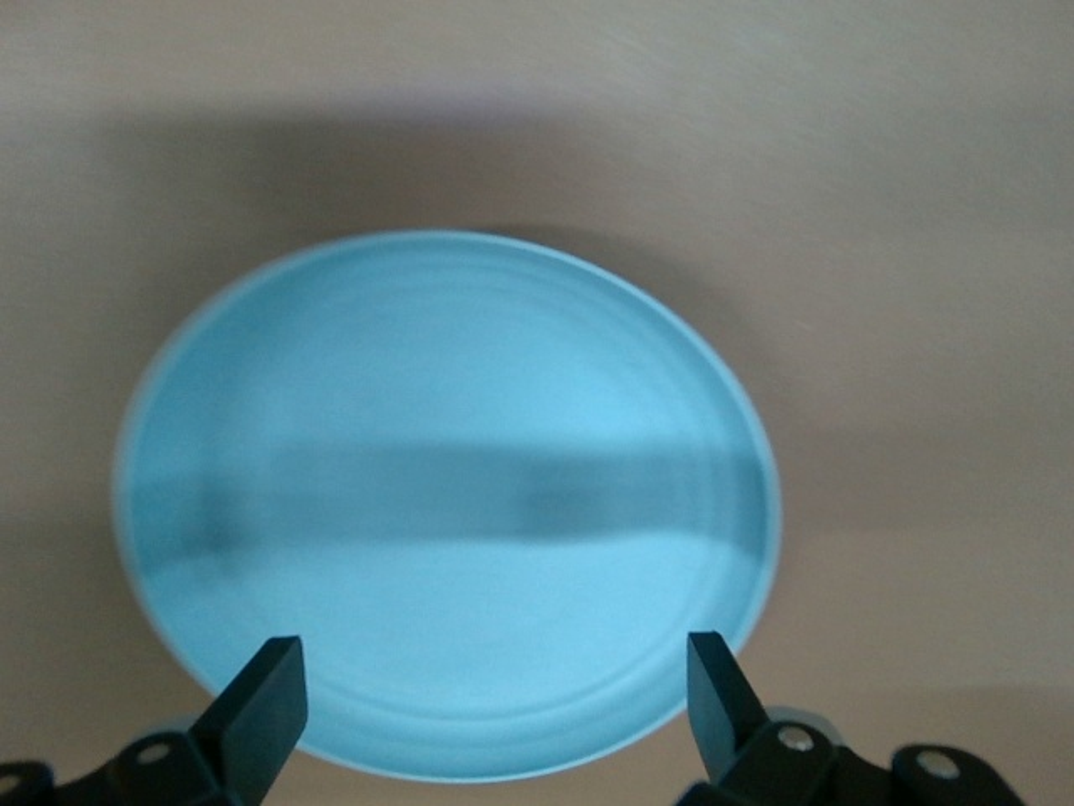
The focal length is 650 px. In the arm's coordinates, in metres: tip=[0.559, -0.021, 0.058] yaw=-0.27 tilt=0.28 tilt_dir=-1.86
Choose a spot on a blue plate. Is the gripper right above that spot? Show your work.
Blue plate: at (445, 457)
Where the gripper would land: (507, 515)
Gap right in the picture ≈ -0.019 m
Gap up in the picture ≈ 0.022 m
Picture right, in the arm's axes = (cos(yaw), sin(yaw)) = (cos(-0.27), sin(-0.27)) = (0.964, -0.267)
Picture up, in the arm's axes = (-sin(yaw), cos(yaw)) = (0.267, 0.964)
Move = gap right × picture right + gap up × picture up = -0.019 × (0.964, -0.267) + 0.022 × (0.267, 0.964) = (-0.012, 0.026) m
Target = tip + move = (0.559, -0.021) + (-0.012, 0.026) = (0.547, 0.005) m
Distance to move = √((-0.012)² + 0.026²) = 0.029 m
Lined up (within 0.02 m)? 0.029 ≥ 0.02, so no
